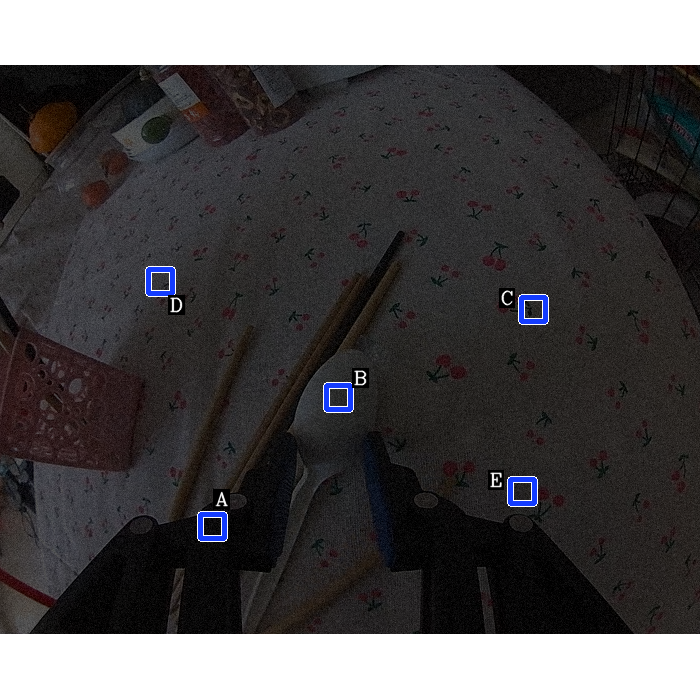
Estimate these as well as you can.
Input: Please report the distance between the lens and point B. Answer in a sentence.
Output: The camera's distance to point B comes out to 12.5 cm.
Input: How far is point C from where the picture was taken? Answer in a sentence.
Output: The camera sees point C at a depth of 13.0 cm.
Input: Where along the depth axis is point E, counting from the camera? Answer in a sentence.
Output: In this image, the depth of point E is roughly 10.6 cm.
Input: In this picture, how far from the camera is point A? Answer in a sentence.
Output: The camera's distance to point A comes out to 6.2 cm.
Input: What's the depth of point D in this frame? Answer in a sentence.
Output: In camera coordinates, point D has a depth of 20.8 cm.
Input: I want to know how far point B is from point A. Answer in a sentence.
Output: Point A lies at a distance from point B of about 7.3 cm.
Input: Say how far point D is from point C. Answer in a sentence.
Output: A straight line from point D to point C would be 24.7 cm long.
